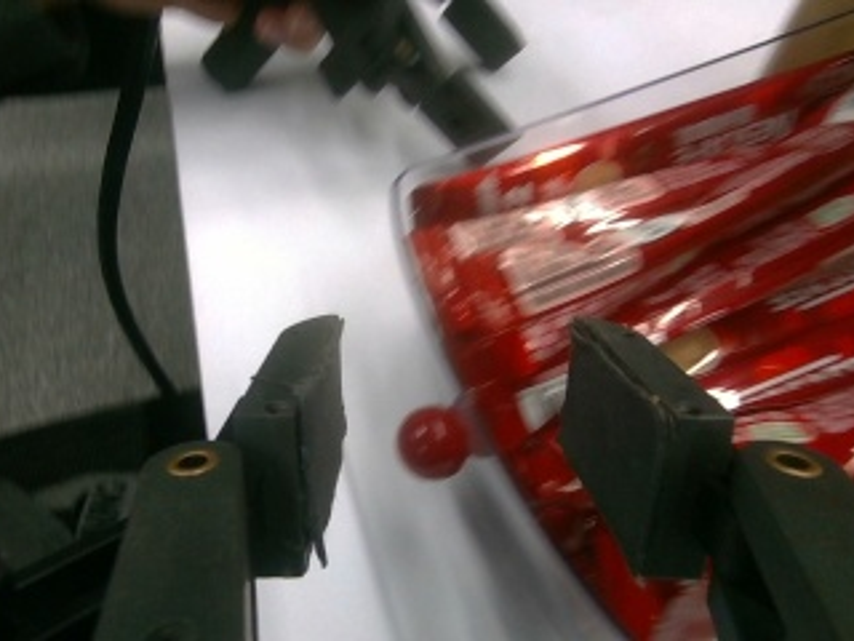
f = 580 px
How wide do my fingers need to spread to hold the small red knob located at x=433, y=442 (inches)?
Edge to edge, the small red knob located at x=433, y=442 spans 0.6 in.
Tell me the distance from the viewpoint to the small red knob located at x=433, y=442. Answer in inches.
The camera sees the small red knob located at x=433, y=442 at a depth of 5.1 in.
